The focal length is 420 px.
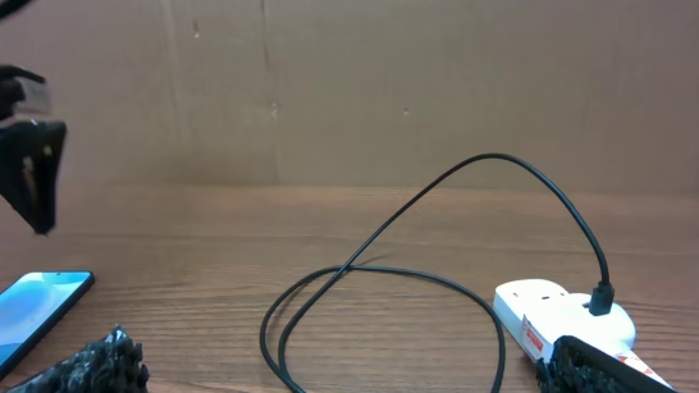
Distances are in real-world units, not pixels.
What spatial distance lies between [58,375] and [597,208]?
61.3 centimetres

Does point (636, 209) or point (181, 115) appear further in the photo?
point (181, 115)

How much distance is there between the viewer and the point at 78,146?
666 mm

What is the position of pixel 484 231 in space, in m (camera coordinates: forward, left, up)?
(0.504, -0.164, -0.042)

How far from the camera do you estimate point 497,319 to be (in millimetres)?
359

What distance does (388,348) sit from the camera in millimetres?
334

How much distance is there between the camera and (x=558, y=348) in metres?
0.091

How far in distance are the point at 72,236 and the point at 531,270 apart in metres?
0.544

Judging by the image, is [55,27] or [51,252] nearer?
[51,252]

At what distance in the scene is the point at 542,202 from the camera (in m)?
0.570

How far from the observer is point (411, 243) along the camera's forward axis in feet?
1.575

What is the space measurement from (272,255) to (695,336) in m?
0.396

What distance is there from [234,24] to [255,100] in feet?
0.340

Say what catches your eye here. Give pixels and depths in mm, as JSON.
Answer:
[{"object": "brown cardboard wall", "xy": [391, 63], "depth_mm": 565}]

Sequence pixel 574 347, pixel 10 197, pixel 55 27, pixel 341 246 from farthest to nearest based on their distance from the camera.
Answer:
pixel 55 27
pixel 341 246
pixel 10 197
pixel 574 347

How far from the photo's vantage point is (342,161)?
24.75 inches

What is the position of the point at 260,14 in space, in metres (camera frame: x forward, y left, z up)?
(0.559, 0.119, 0.243)

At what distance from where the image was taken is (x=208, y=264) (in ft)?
1.483
